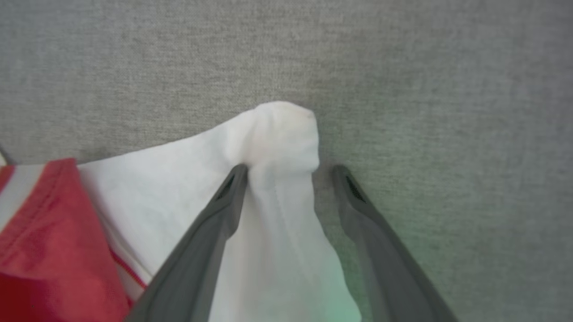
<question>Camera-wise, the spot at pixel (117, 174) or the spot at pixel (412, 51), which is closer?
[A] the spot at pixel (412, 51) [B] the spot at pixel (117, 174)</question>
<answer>A</answer>
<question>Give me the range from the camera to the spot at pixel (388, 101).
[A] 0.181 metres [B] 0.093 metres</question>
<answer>B</answer>
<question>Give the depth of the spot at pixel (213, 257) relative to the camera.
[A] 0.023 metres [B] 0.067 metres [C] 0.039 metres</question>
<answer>B</answer>
